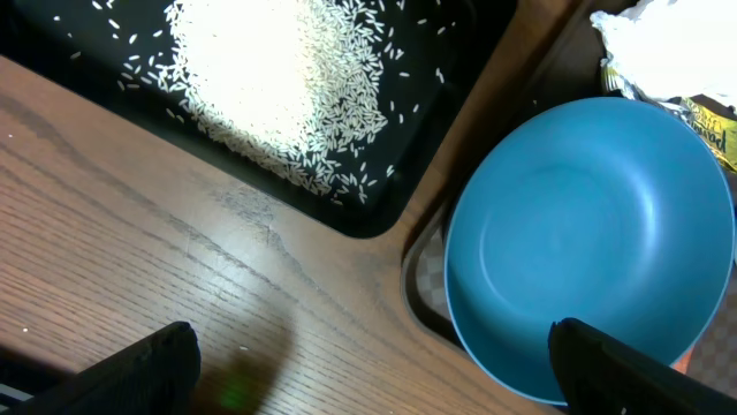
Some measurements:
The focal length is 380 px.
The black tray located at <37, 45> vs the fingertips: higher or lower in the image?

Higher.

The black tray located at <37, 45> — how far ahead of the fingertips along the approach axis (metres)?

0.171 m.

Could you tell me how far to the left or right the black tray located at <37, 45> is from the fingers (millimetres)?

Left by 199 mm.

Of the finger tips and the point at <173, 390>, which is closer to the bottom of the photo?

The point at <173, 390>.

